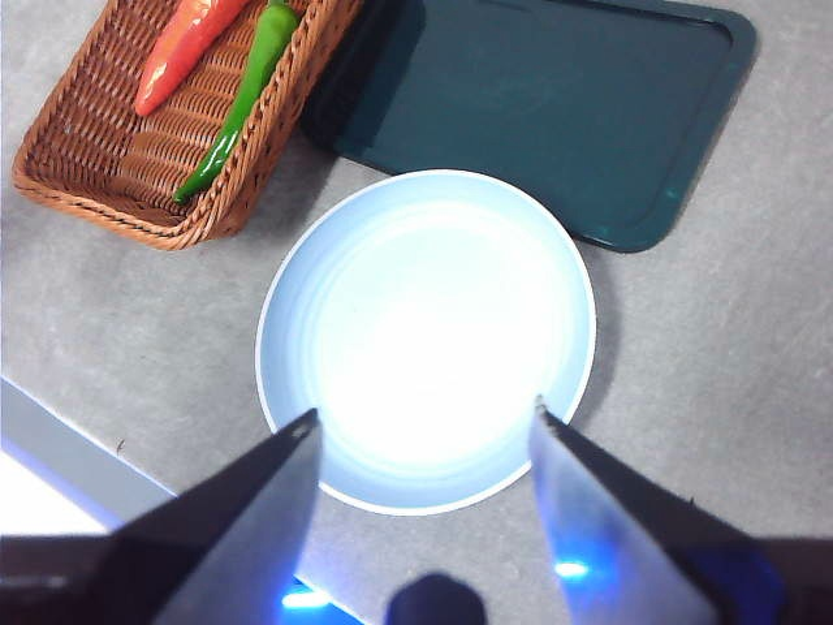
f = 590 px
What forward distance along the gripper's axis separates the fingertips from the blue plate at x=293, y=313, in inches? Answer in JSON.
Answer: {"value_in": 9.3}
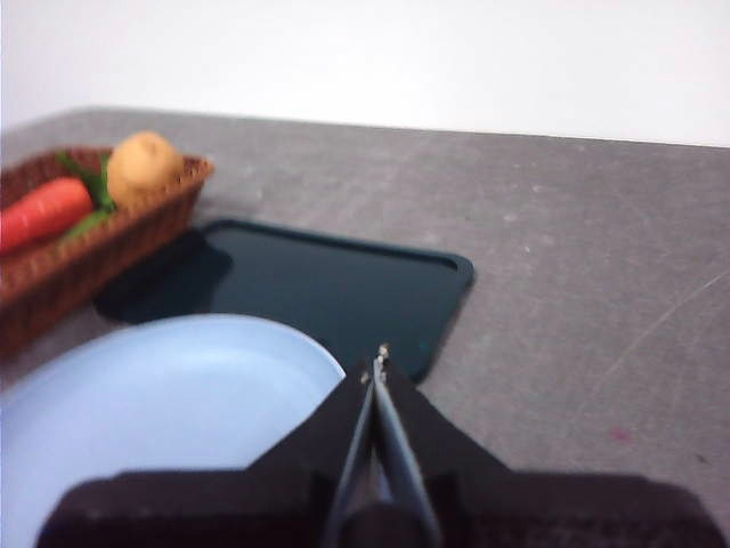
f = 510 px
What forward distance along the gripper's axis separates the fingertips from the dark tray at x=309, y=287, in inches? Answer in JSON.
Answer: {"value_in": 9.8}
